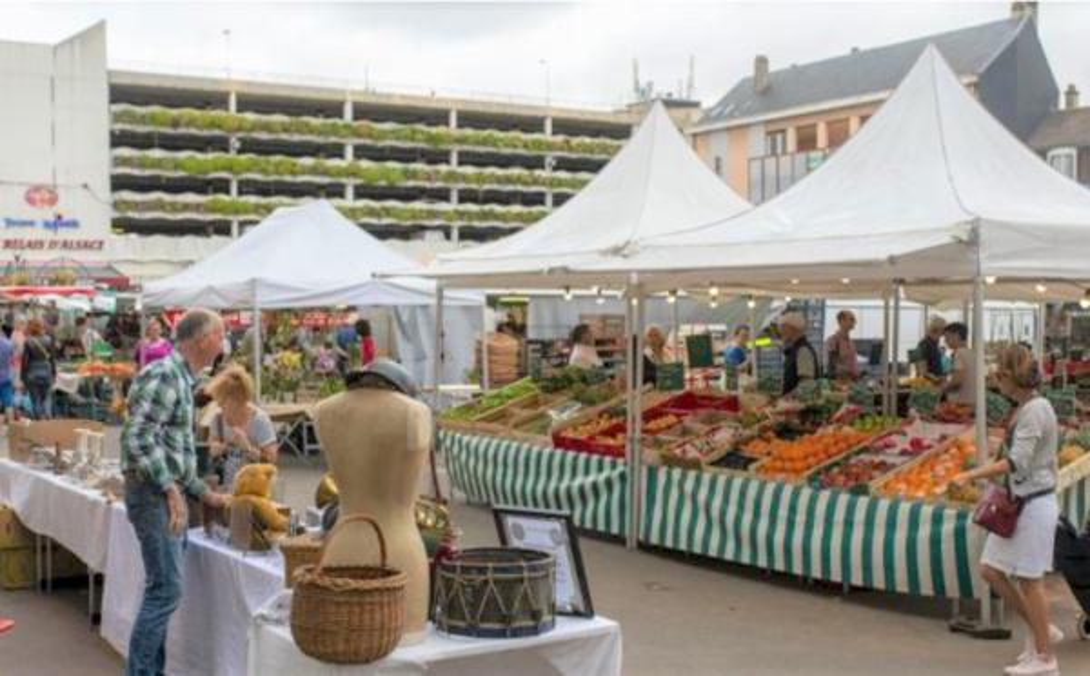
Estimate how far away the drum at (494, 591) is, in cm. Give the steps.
Edge pixels: (433, 593), (555, 594)
Real span ≈ 36.0 cm
Span in the image = √((555 - 433)² + (594 - 593)²) = 122 px
Focal length ≈ 1290 px
Depth = focal length · real span / span in the image = 1290 · 36.0 / 122 = 380.7 cm
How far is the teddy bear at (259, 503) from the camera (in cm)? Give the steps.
Edge pixels: (259, 463), (259, 550)
Real span ≈ 34.9 cm
Span in the image = 550 - 463 = 87 px
Depth = focal length · real span / span in the image = 1290 · 34.9 / 87 = 517.5 cm
